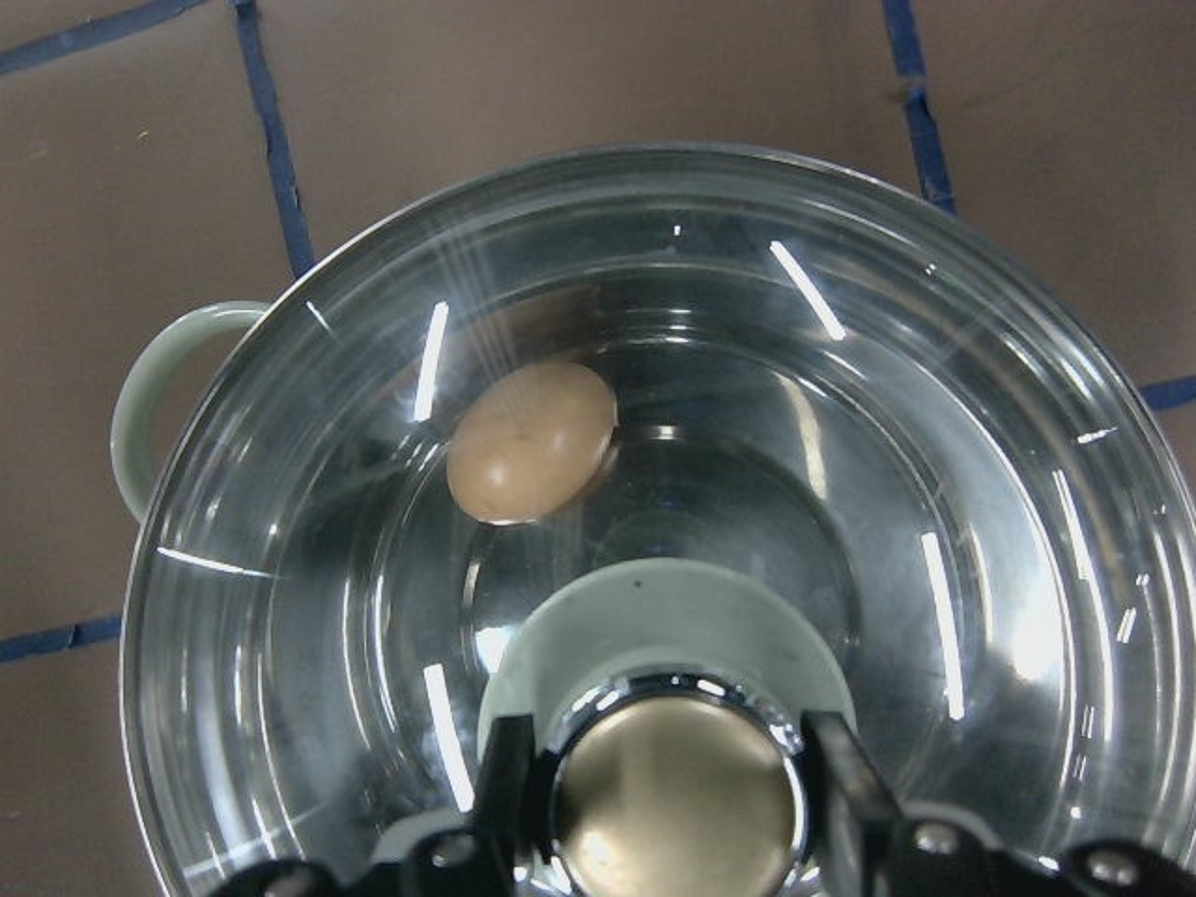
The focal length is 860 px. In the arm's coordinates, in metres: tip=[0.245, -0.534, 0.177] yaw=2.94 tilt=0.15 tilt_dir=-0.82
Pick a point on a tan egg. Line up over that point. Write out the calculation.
Tan egg: at (529, 447)
Going straight down, the gripper lands at: (667, 767)
Offset right in the image: about -0.045 m
Offset up in the image: about 0.059 m
Image right, in the arm's axes = (cos(yaw), sin(yaw)) = (cos(2.94), sin(2.94)) = (-0.980, 0.200)
Image up, in the arm's axes = (-sin(yaw), cos(yaw)) = (-0.200, -0.980)
Move = offset right * image right + offset up * image up = -0.045 * (-0.980, 0.200) + 0.059 * (-0.200, -0.980) = (0.032, -0.067) m
Goal = tip + move = (0.245, -0.534) + (0.032, -0.067) = (0.277, -0.601) m
Distance to move = sqrt(0.032^2 + (-0.067)^2) = 0.074 m
Lined up before moving (within 0.02 m)? 0.074 >= 0.02, so no
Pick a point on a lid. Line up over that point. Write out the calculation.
Lid: at (862, 421)
Going straight down, the gripper lands at: (667, 767)
Offset right in the image: about 0.052 m
Offset up in the image: about 0.066 m
Image right, in the arm's axes = (cos(yaw), sin(yaw)) = (cos(2.94), sin(2.94)) = (-0.980, 0.200)
Image up, in the arm's axes = (-sin(yaw), cos(yaw)) = (-0.200, -0.980)
Move = offset right * image right + offset up * image up = 0.052 * (-0.980, 0.200) + 0.066 * (-0.200, -0.980) = (-0.064, -0.054) m
Goal = tip + move = (0.245, -0.534) + (-0.064, -0.054) = (0.181, -0.588) m
Distance to move = sqrt((-0.064)^2 + (-0.054)^2) = 0.084 m
Lined up before moving (within 0.02 m)? 0.084 >= 0.02, so no
